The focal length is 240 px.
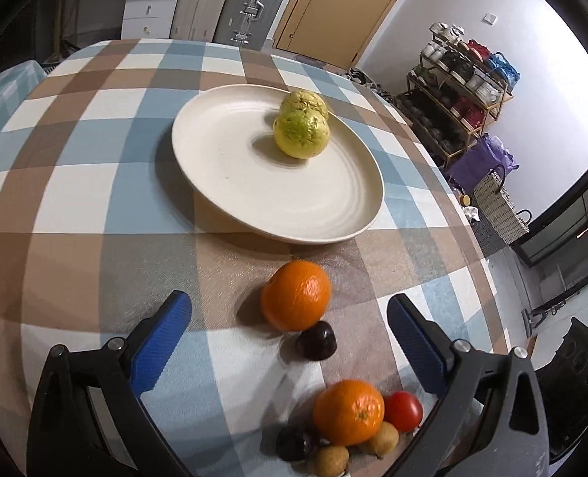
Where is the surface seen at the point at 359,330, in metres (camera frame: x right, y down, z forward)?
(0.049, 0.069, 0.166)

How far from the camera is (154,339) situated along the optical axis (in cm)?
7.6

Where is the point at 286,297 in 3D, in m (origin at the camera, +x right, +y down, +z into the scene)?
(-0.004, 0.030, 0.119)

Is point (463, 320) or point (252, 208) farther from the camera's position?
point (463, 320)

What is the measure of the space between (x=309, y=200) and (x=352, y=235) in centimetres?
5.6

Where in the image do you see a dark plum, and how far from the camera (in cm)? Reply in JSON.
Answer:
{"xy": [318, 346], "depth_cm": 12.9}

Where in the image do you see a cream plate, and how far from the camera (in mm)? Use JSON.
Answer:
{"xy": [232, 182], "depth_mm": 181}

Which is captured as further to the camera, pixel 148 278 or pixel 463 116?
pixel 463 116

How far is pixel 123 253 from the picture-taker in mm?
124

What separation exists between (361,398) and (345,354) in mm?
47

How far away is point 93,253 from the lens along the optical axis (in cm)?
11.4

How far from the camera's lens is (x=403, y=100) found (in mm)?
1446

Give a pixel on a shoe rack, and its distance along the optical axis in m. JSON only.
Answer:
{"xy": [462, 89], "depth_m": 1.070}

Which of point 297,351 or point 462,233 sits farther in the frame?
point 462,233

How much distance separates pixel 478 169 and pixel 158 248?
149.7 centimetres

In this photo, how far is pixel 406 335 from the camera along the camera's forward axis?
92 mm

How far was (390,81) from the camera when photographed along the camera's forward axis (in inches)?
71.14

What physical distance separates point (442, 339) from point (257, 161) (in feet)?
0.62

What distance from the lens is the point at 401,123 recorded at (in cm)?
44.4

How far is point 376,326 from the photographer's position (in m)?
0.17

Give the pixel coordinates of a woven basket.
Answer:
(498, 206)
